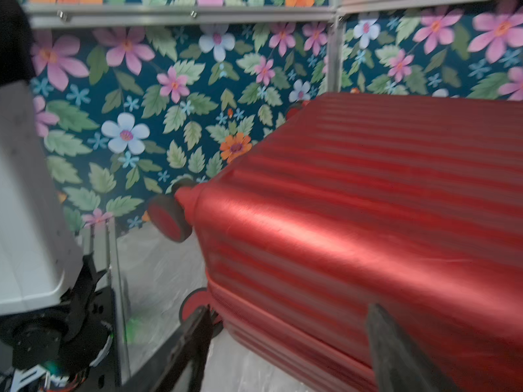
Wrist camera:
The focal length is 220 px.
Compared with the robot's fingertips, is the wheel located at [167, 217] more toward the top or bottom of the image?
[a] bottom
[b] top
[b] top

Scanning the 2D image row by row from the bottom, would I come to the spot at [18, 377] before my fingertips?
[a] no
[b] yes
[b] yes

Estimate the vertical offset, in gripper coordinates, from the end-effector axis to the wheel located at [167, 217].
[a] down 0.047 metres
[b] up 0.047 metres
[a] down 0.047 metres

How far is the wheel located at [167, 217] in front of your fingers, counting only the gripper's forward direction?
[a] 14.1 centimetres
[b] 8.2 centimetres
[a] 14.1 centimetres

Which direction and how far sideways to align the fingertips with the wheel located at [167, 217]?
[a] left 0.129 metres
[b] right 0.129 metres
[a] left 0.129 metres

